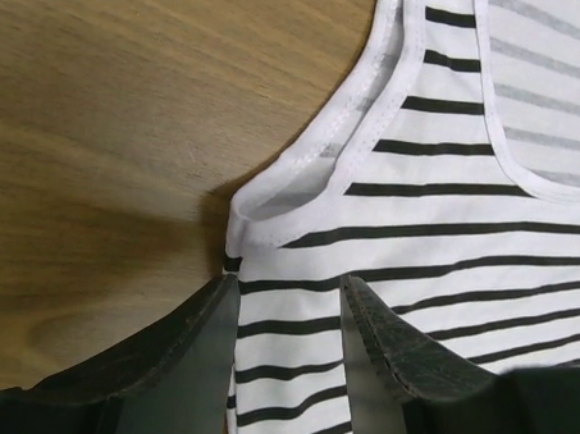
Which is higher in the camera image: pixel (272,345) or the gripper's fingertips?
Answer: the gripper's fingertips
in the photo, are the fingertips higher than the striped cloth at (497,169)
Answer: no
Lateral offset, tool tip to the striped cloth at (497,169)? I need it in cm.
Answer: 9.7 to the right
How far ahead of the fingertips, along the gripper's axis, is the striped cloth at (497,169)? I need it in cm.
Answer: 9.3
